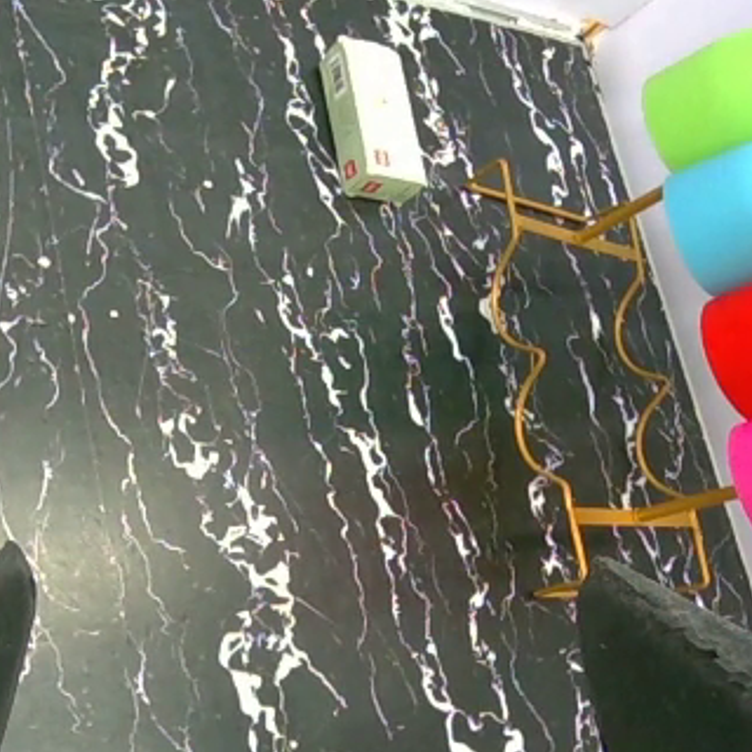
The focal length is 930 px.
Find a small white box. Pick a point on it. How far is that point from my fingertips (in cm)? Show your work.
Where the fingertips would meet: pixel (298, 565), depth ≈ 14.9 cm
Small white box: pixel (381, 165), depth ≈ 65.7 cm
Ahead = object depth − fingertip depth = 65.7 − 14.9 = 50.8 cm
Right of the fingertips ≈ 5.3 cm
Down from the fingertips ≈ -22.0 cm
Straight-line distance = √(ahead² + right² + down²) = √(50.8² + 5.3² + (-22.0)²) = 55.6 cm
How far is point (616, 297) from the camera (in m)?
0.830
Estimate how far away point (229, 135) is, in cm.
63.1
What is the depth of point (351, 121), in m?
0.668
